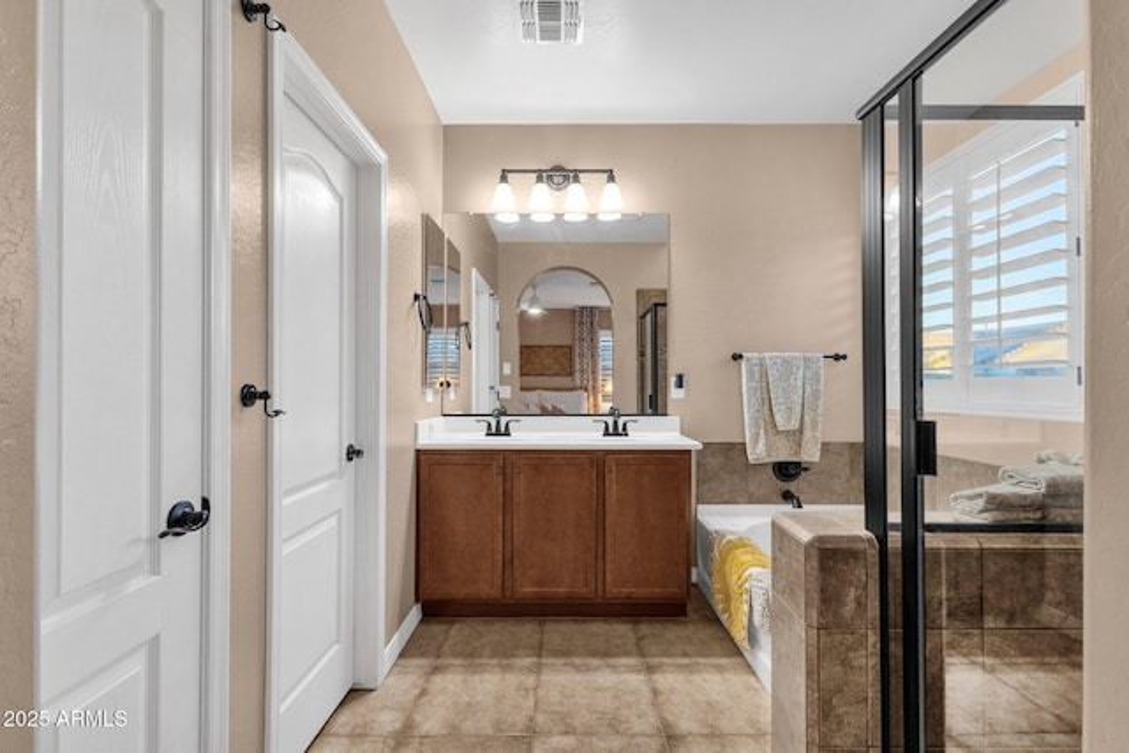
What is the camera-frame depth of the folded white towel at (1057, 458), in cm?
104.2
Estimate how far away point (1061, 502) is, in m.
1.052
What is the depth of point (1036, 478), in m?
1.079
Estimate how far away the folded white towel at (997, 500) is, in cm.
120.5
